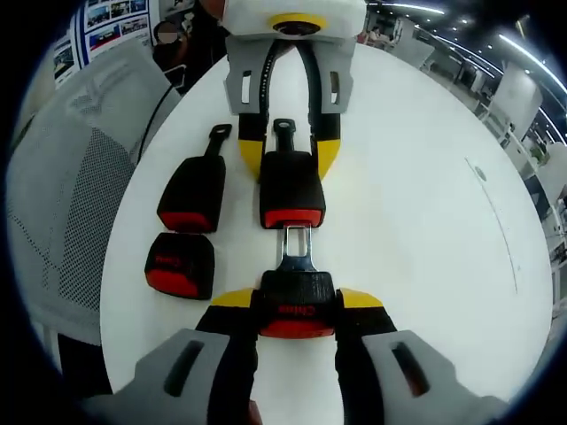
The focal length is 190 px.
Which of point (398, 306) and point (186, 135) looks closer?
point (398, 306)

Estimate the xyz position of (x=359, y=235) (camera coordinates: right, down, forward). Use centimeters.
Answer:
(6.5, 2.2, 16.5)

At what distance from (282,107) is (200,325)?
0.291 metres

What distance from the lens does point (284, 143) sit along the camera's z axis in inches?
7.56

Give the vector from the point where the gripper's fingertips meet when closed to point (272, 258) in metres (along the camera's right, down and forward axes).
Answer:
(-0.017, -0.024, 0.023)

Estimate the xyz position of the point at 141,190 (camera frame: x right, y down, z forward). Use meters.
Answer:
(-0.177, -0.025, 0.174)

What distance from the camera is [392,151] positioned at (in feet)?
0.745

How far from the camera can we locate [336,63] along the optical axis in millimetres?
102

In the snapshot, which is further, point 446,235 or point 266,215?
point 446,235

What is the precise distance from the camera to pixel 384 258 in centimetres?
15.4

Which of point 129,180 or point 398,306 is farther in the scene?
point 129,180

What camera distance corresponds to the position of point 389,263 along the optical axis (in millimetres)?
152

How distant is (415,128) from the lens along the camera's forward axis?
26.4cm

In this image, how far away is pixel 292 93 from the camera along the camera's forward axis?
291 millimetres

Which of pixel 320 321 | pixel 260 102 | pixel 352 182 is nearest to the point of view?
pixel 320 321

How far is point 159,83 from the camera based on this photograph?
22.6 centimetres

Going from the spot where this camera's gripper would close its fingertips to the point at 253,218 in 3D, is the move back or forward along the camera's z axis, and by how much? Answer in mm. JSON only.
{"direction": "forward", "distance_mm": 42}

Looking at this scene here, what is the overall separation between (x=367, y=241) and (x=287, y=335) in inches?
4.28

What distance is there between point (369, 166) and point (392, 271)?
128 millimetres

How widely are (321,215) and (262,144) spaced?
0.239 ft

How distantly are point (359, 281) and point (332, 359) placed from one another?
70mm

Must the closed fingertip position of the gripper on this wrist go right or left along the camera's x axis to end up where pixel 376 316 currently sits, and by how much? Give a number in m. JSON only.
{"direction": "right", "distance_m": 0.038}

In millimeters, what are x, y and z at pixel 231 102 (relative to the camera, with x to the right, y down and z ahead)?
(-42, -81, 117)

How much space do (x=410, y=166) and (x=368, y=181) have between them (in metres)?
0.086

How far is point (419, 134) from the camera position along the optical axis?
0.258m

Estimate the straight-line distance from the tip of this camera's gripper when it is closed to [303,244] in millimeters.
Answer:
45

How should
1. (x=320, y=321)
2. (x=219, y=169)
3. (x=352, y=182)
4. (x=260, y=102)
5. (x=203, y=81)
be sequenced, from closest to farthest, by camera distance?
(x=320, y=321)
(x=260, y=102)
(x=219, y=169)
(x=352, y=182)
(x=203, y=81)
